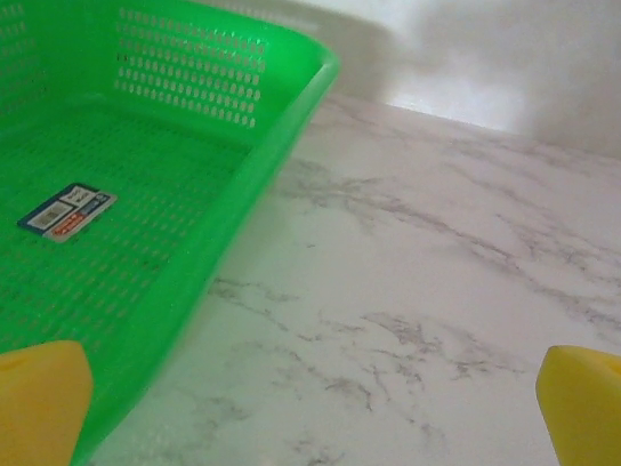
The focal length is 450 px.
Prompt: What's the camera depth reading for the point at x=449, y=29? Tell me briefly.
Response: 46.5 cm.

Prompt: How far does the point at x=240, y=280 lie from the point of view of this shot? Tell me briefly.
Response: 27.7 cm, roughly.

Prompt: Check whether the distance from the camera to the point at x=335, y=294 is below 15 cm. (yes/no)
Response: No.

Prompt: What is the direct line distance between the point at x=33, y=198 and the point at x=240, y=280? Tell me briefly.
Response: roughly 14.9 cm

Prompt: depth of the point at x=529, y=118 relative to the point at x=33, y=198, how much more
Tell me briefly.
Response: It's 22.3 cm farther away.

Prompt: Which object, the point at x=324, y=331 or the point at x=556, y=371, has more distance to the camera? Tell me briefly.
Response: The point at x=324, y=331 is the farther one.

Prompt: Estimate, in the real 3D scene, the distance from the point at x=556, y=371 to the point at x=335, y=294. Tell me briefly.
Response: 19.7 cm or so.

